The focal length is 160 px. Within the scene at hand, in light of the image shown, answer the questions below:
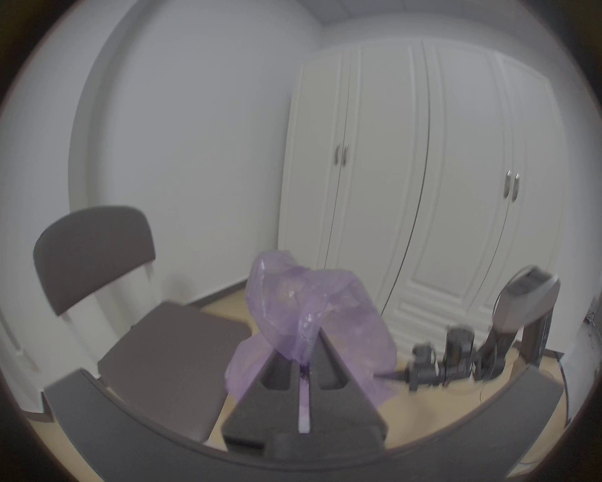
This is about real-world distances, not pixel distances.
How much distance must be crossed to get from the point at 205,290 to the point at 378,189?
121.1 centimetres

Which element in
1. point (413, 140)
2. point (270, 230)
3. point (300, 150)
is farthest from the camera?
point (270, 230)

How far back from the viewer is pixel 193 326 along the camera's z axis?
1.347 ft

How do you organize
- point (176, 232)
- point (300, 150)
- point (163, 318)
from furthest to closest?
point (300, 150), point (176, 232), point (163, 318)

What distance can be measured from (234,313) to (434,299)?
3.897ft

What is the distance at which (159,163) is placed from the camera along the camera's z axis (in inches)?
23.10

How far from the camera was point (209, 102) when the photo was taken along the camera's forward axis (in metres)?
0.650

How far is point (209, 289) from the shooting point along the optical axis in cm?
102.9

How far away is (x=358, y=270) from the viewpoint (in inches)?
32.75

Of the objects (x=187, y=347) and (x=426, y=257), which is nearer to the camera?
(x=187, y=347)

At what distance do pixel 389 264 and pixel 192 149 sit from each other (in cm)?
116.9

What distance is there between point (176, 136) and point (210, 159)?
230mm

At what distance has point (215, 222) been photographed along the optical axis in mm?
945

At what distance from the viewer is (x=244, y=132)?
2.921 feet

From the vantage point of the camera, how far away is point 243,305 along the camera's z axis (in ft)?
3.627

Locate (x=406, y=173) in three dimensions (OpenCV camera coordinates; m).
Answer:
(0.458, -0.295, 0.594)

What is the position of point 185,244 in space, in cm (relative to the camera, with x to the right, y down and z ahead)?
(-66.8, 1.6, 82.0)

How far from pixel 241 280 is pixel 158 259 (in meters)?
0.654

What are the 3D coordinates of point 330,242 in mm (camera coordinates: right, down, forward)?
(166, 4, 904)

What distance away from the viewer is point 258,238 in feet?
4.196

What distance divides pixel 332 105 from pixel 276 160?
0.600m

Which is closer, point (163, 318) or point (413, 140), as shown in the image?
point (163, 318)
